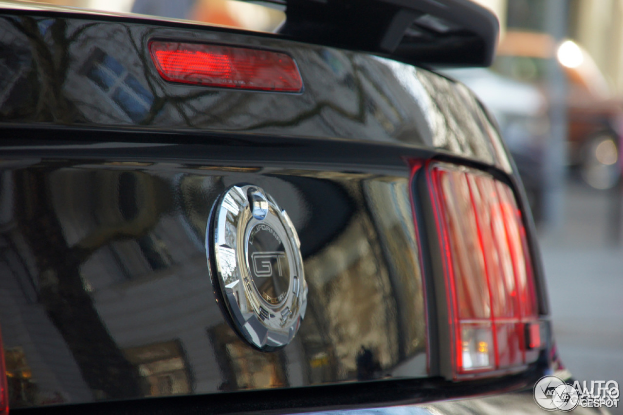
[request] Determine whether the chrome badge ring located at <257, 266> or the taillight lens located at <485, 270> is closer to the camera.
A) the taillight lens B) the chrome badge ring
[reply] B) the chrome badge ring
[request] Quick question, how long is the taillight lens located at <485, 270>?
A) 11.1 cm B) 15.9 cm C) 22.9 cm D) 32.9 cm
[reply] C) 22.9 cm
